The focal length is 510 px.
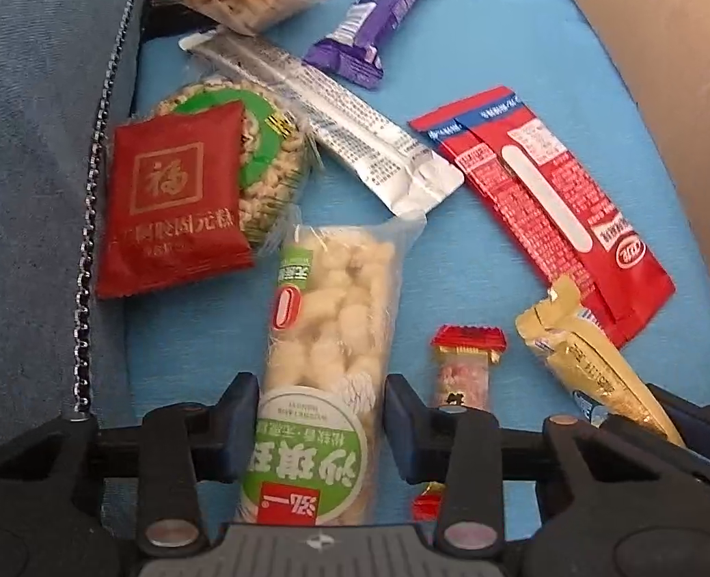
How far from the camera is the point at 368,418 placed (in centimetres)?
15.0

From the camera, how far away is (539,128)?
0.752ft

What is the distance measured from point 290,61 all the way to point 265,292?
0.119 metres

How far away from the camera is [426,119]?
23.1 cm

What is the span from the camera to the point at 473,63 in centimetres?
25.6

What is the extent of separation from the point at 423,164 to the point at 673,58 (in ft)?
0.558

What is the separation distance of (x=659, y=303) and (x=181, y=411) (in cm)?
20.7

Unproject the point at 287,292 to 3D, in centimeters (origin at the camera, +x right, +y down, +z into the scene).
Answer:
(-2.2, 0.1, 16.5)

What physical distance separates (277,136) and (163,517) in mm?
158

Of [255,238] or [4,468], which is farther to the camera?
[255,238]

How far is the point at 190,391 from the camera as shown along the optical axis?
0.596 feet

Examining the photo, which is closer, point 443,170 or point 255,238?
point 255,238

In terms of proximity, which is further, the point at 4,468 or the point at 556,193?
the point at 556,193

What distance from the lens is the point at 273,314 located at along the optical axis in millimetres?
163

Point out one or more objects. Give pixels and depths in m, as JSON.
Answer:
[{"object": "puffed-rice pack", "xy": [330, 353], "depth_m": 0.157}]

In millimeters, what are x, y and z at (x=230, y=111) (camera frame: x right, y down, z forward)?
(-50, -71, 192)

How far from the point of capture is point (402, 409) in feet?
0.393

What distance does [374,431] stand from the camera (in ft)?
0.494
